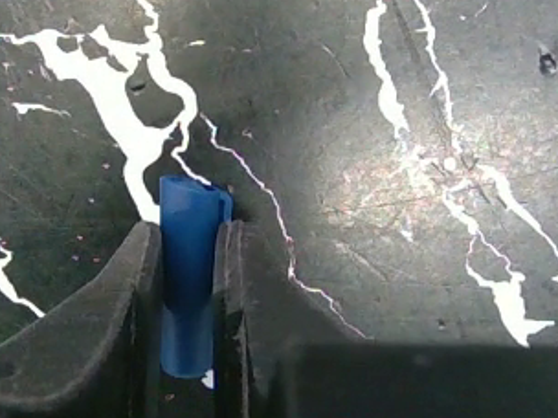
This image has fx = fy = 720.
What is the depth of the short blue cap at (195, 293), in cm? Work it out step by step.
True size ≈ 4.0 cm
Opposite edges: (195, 180), (195, 378)
Size in pixels = 378 - 180 = 198 px
Distance from the camera = focal length · true size / size in pixels = 720 · 4.0 / 198 = 14.5 cm
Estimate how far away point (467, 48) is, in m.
0.144
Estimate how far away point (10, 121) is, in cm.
14.8
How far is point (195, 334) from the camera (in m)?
0.140
